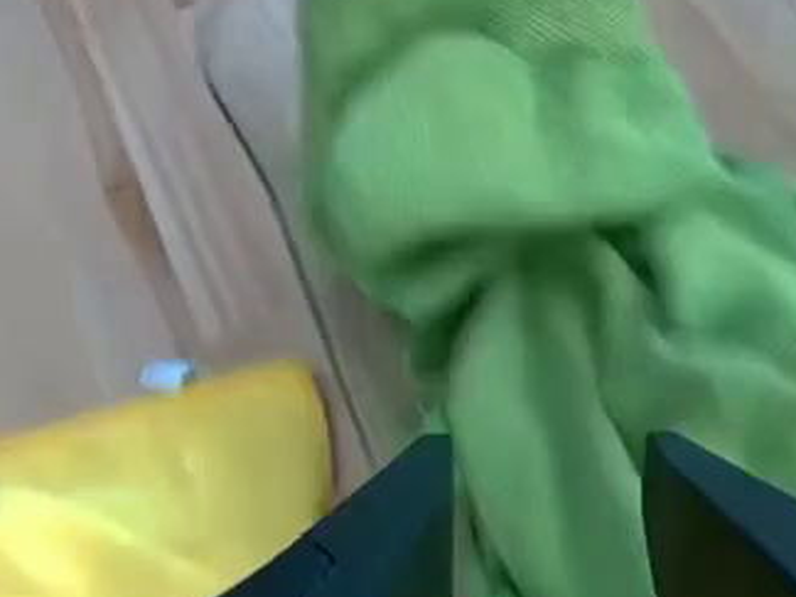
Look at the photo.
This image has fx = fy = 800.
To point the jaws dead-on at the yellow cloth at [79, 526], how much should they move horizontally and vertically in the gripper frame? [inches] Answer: Left by 5.8 in; down by 3.9 in
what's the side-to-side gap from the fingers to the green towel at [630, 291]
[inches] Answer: Right by 1.2 in
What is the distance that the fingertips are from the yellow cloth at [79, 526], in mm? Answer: 221 mm
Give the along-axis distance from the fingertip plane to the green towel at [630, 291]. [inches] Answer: 4.7 in
